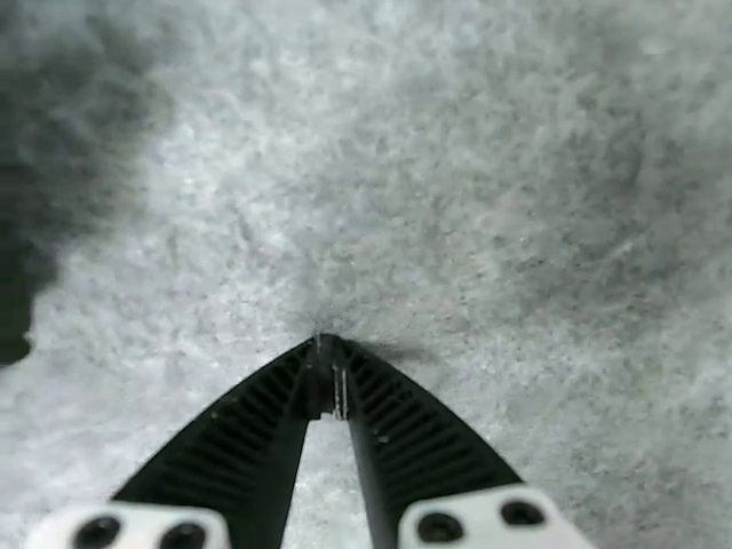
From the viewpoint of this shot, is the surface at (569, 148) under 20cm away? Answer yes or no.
Yes
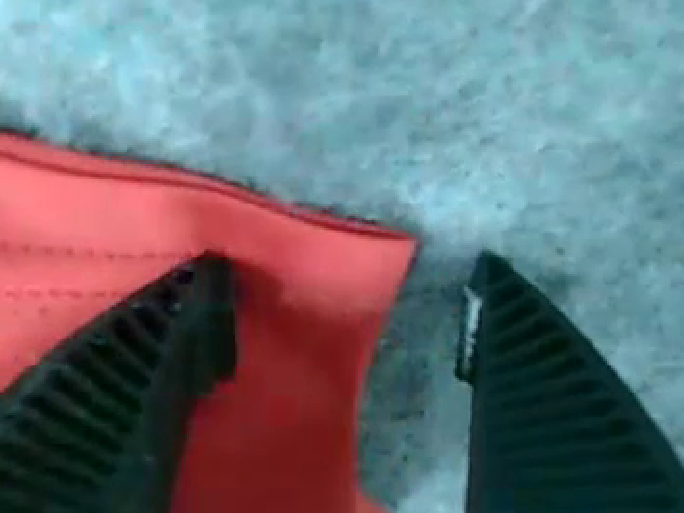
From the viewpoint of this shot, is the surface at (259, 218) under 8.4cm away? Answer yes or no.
No
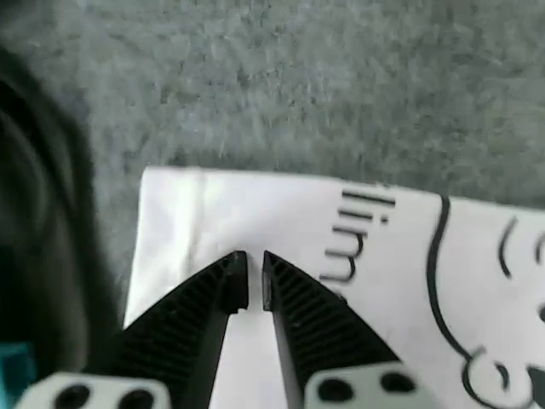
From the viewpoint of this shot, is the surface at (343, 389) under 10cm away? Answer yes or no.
Yes
